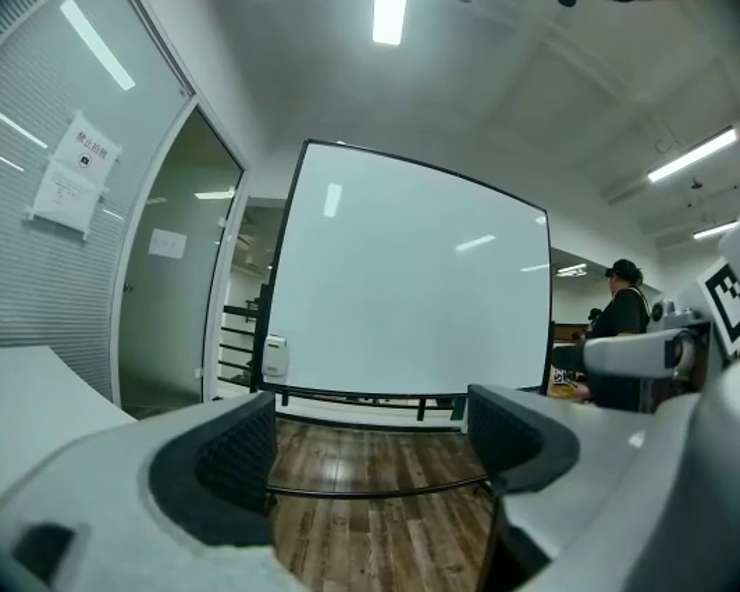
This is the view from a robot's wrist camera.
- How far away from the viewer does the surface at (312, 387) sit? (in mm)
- 626mm
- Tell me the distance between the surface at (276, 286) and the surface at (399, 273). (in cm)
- 40.3cm
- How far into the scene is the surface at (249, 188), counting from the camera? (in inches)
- 70.6in
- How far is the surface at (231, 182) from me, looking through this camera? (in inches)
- 62.4in
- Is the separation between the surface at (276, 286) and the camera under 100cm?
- Yes
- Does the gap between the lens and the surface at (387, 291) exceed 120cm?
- No
